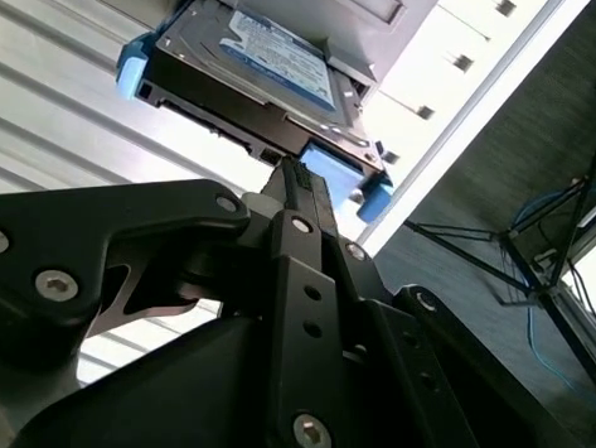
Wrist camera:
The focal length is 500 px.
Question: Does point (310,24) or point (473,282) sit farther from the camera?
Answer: Point (473,282)

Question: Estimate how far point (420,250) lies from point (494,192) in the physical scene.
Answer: 25.0 cm

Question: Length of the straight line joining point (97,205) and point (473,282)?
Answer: 151.2 cm

